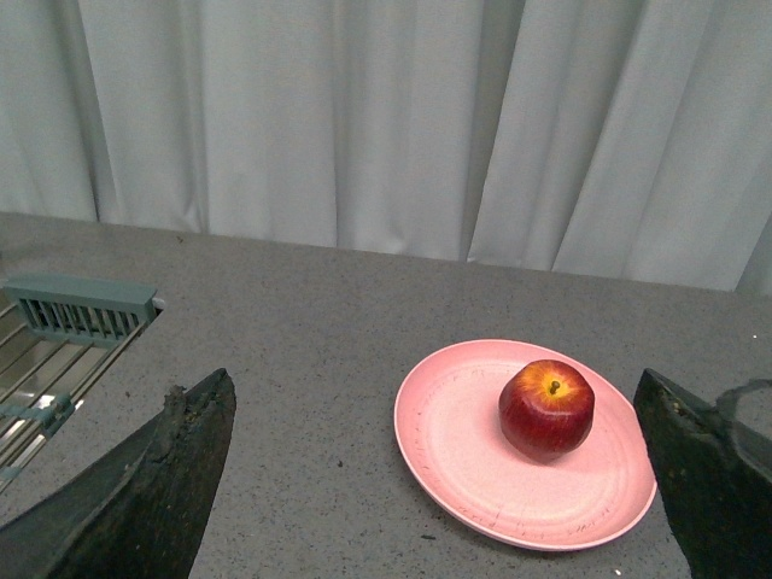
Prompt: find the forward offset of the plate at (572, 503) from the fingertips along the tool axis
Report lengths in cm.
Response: approximately 17.4cm

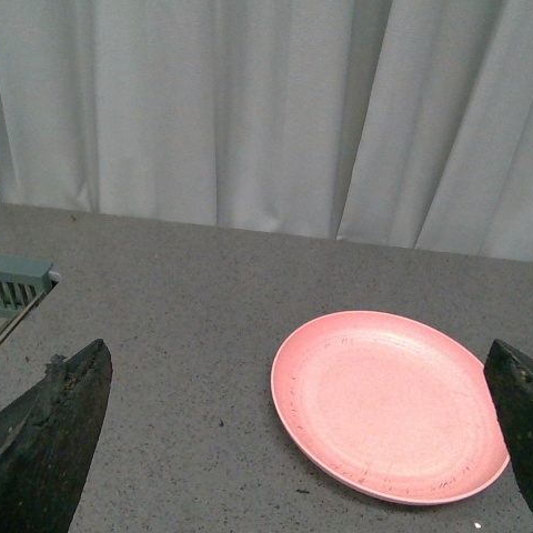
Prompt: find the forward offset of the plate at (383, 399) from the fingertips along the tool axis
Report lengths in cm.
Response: approximately 24.1cm

